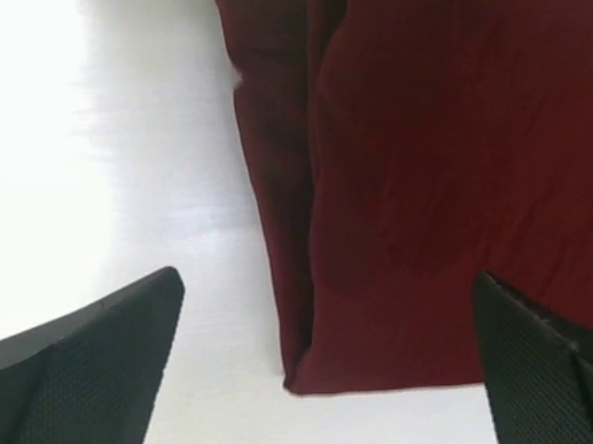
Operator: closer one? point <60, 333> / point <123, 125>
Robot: point <60, 333>
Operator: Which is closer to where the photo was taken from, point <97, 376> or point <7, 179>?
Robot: point <97, 376>
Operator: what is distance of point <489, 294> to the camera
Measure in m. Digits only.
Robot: 0.128
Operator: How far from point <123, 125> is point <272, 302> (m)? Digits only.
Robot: 0.108
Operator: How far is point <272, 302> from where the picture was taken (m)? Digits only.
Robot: 0.260
